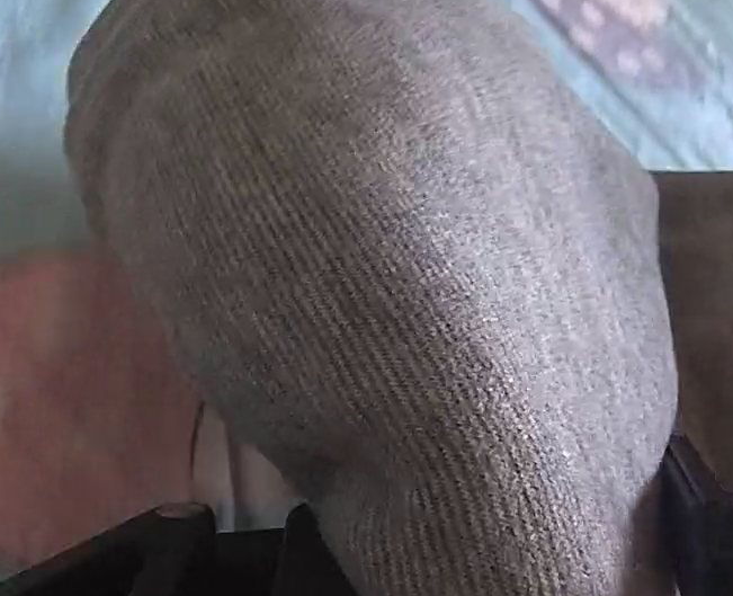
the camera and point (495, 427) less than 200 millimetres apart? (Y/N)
Y
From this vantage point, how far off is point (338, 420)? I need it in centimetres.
9.0 centimetres
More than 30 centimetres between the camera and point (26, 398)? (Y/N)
N
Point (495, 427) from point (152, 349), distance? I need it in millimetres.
141 millimetres
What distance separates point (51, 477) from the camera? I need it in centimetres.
18.3 centimetres
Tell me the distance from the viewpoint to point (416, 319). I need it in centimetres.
8.9 centimetres
